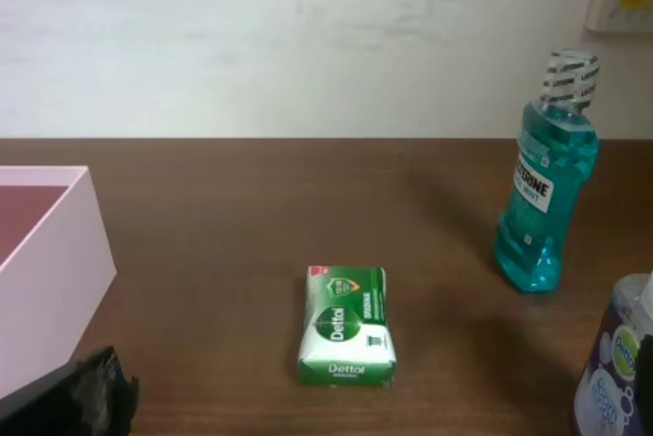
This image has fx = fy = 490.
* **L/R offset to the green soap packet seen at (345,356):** Left by 0.9 centimeters
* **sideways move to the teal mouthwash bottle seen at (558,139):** Right by 13.0 centimeters
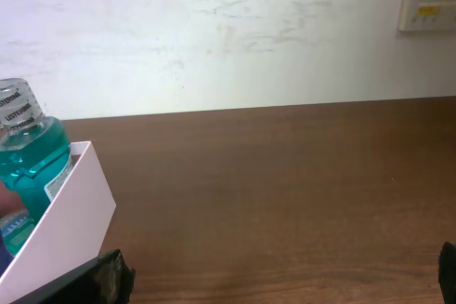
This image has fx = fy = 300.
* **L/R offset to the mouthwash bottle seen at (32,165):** Left by 19.2 centimeters
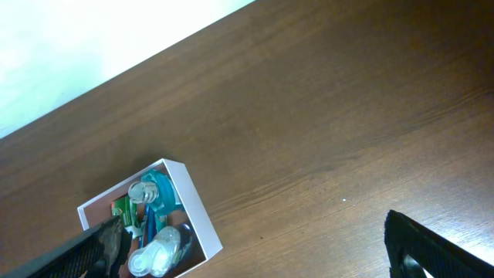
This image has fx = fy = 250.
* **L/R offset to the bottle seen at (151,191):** Left by 13.7 centimeters
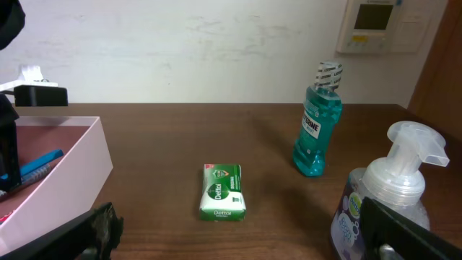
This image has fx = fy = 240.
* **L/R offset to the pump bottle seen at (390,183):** Right by 13.4 centimeters
